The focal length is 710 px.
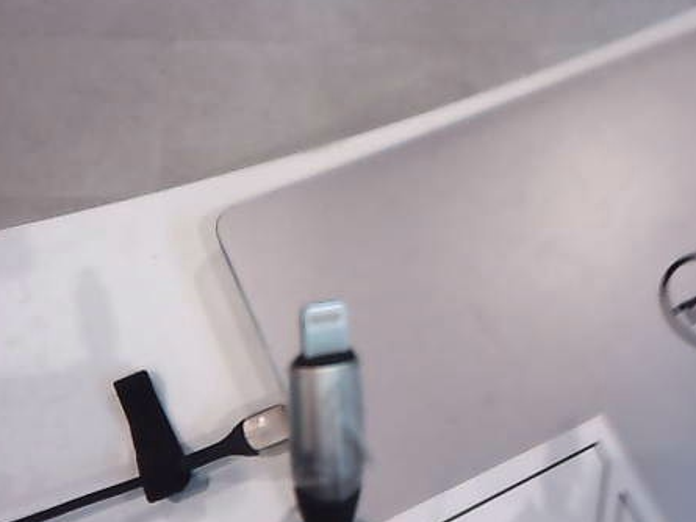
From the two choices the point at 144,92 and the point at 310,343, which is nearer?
the point at 310,343

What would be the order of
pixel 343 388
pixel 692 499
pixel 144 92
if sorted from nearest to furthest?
pixel 343 388 < pixel 692 499 < pixel 144 92

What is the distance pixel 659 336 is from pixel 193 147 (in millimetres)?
979

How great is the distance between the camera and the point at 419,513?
0.234 metres

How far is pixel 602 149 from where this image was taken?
0.295 meters

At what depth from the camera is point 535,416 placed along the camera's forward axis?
0.812ft

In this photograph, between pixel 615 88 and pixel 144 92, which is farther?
pixel 144 92

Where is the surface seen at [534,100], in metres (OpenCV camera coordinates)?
(0.081, -0.070, 0.305)

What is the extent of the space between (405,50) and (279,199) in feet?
3.354

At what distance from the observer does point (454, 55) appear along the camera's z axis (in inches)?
48.62

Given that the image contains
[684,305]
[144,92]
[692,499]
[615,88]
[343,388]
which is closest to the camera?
[343,388]

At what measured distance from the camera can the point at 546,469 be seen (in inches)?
9.45

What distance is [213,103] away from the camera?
1185 millimetres

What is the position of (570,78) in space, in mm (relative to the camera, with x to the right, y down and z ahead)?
(99, -81, 311)

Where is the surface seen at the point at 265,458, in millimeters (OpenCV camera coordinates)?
(-30, 72, 259)

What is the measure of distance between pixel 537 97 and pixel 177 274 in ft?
0.558

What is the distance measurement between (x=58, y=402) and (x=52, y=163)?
95.4 cm

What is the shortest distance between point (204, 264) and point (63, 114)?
99.3 centimetres

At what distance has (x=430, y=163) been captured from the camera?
29.1 centimetres

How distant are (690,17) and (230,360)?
270mm

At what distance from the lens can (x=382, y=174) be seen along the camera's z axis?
28.8cm

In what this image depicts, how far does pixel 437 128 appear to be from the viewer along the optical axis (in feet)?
0.985

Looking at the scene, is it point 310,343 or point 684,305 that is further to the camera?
point 684,305
